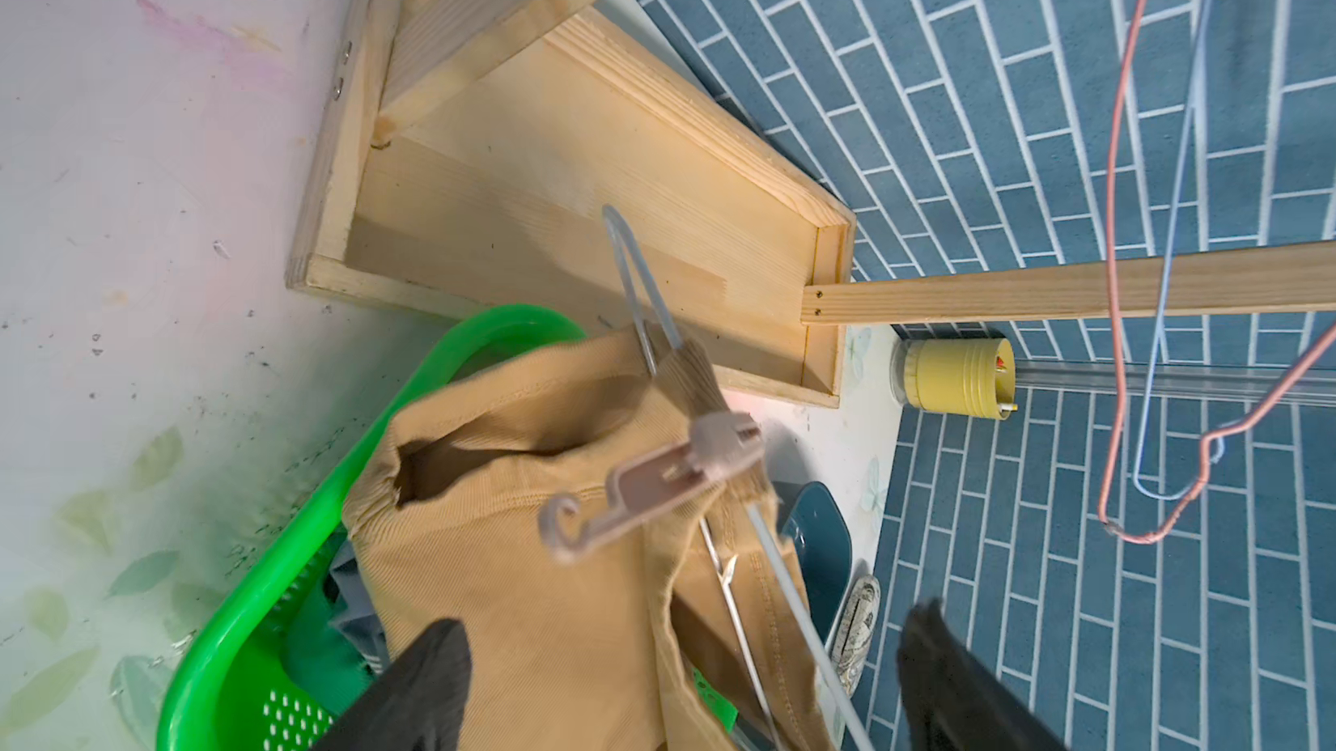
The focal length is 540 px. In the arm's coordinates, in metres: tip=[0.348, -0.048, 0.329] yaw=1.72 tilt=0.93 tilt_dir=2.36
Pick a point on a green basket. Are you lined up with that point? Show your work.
Green basket: pixel (236, 715)
Spot straight below the gripper: (273, 424)
Error right in the image ≈ -0.021 m
Error up in the image ≈ -0.125 m
Image right, in the arm's axes = (cos(yaw), sin(yaw)) = (cos(1.72), sin(1.72)) = (-0.149, 0.989)
Image up, in the arm's axes = (-sin(yaw), cos(yaw)) = (-0.989, -0.149)
Move = error right × image right + error up × image up = -0.021 × (-0.149, 0.989) + (-0.125) × (-0.989, -0.149) = (0.127, -0.002) m
New position = tip + move = (0.348, -0.048) + (0.127, -0.002) = (0.475, -0.050) m
Distance to move = √(0.127² + (-0.002)²) = 0.127 m
Lined up (within 0.02 m)? 0.127 ≥ 0.02, so no
